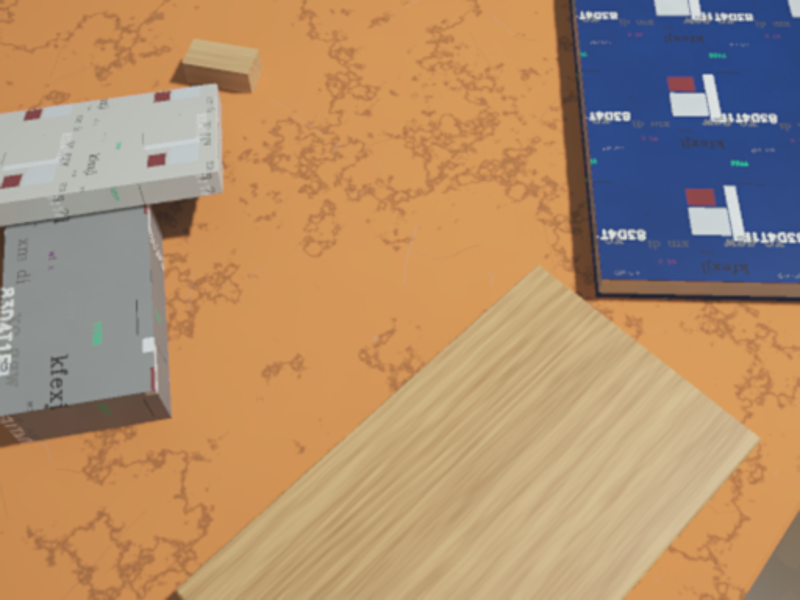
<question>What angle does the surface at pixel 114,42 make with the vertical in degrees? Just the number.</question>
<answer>90</answer>
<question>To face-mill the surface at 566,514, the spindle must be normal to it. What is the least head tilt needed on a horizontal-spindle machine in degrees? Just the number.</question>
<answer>90</answer>
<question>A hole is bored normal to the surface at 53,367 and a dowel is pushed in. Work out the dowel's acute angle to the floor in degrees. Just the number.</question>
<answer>90</answer>
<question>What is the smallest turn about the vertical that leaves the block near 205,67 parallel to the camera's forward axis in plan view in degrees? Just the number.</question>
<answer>75</answer>
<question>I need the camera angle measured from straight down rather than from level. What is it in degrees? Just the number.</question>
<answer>31</answer>
